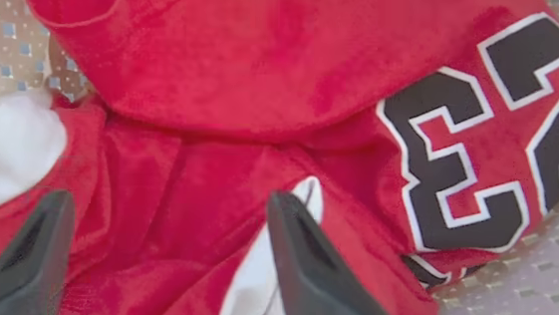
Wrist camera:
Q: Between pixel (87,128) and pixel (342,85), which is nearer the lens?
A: pixel (87,128)
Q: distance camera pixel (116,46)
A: 16.7 cm
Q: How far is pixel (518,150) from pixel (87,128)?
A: 15.5 cm
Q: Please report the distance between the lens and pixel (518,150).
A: 20.2 cm
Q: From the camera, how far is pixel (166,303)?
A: 15.3 cm
